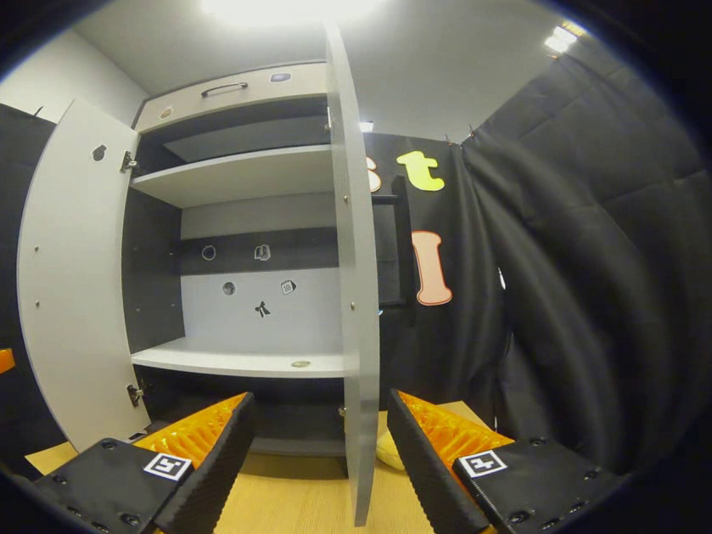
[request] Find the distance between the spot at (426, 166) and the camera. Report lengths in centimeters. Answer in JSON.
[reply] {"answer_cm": 112.8}
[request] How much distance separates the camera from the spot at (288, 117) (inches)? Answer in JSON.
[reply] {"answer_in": 22.2}
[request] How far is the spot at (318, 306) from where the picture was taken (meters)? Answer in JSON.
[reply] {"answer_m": 0.722}
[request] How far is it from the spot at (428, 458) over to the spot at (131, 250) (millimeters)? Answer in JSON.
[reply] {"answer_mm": 659}
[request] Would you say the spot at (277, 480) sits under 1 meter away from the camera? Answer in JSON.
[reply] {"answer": true}
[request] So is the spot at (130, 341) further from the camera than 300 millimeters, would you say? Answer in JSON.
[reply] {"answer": true}
